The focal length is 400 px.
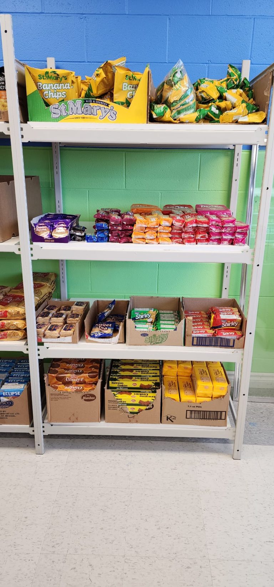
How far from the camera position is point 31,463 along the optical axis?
2316 millimetres

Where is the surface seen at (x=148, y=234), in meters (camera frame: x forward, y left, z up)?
(2.08, -0.06, 0.31)

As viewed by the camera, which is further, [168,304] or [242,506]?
[168,304]

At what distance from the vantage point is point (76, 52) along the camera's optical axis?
2387 mm

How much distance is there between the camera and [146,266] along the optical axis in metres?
2.77

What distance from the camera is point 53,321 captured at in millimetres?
2342

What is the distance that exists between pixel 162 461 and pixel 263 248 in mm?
1328

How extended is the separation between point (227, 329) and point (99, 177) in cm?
126

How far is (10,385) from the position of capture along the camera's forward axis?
240cm

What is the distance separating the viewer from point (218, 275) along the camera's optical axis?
280cm

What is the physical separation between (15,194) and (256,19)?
1.71 m

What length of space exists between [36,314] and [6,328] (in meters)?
0.19

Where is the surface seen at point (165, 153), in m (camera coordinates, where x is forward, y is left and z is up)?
(2.54, -0.18, 0.88)

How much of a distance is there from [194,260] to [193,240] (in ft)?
0.37

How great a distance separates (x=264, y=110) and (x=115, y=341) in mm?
1395

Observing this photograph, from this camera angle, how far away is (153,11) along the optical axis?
2316 millimetres

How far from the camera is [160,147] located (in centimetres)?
251

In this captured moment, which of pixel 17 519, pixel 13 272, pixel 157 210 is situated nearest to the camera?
pixel 17 519

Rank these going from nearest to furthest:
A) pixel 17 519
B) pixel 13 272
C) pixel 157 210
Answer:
pixel 17 519 → pixel 157 210 → pixel 13 272

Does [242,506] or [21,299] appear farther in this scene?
[21,299]

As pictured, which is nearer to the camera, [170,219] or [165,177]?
[170,219]

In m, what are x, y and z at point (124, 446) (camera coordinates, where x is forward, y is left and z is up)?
(2.46, 0.08, -0.93)

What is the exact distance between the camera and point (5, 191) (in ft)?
6.97
